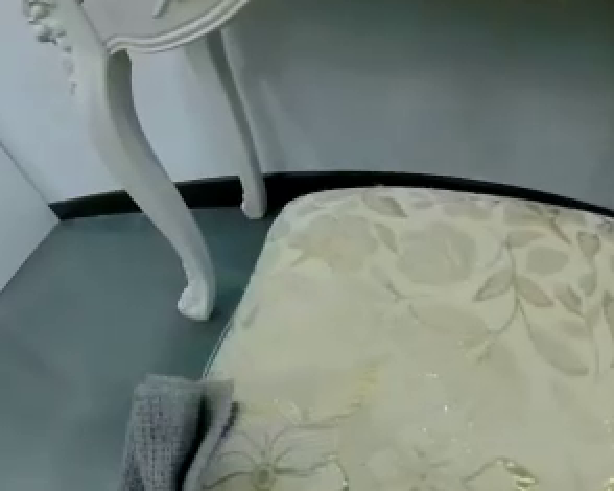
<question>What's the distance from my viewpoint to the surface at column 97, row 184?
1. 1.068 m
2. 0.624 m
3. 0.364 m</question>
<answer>1.</answer>
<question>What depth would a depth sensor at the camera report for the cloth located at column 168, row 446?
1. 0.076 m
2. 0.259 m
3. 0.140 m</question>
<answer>1.</answer>
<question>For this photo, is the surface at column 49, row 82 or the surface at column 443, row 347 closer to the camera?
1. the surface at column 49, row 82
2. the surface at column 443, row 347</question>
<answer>2.</answer>
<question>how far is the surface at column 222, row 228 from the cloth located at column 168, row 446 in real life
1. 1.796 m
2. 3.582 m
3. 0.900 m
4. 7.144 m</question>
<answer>3.</answer>
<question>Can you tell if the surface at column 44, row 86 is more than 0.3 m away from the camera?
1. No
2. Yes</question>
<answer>2.</answer>
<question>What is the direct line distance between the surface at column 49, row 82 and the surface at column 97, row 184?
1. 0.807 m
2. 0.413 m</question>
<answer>2.</answer>
